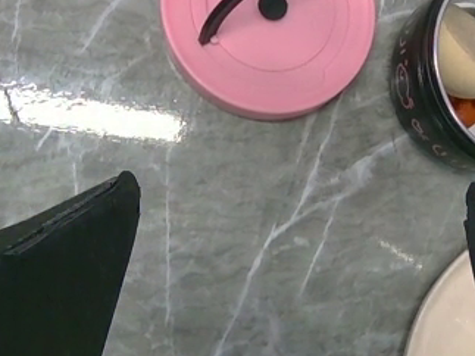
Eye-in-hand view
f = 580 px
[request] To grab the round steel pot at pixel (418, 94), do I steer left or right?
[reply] I'd say right.
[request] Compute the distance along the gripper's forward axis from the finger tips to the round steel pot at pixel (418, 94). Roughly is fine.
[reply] 13 cm.
